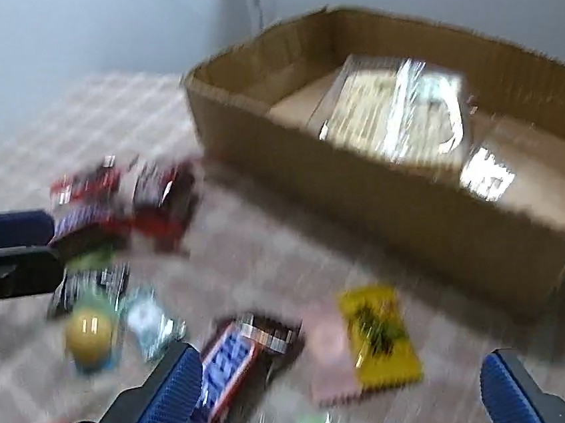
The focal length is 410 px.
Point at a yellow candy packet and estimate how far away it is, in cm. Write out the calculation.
Pixel: (385, 360)
Edge pixels: (350, 345), (406, 329)
Apparent size = √((406 - 350)² + (345 - 329)²) = 58 px
Physical size ≈ 2.6 cm
Depth = focal length × physical size / apparent size = 410 × 2.6 / 58 = 18.4 cm
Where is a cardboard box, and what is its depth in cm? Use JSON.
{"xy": [555, 122], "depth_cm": 26.0}
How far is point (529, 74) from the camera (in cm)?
25.5
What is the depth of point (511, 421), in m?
0.09
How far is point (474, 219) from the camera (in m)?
0.16
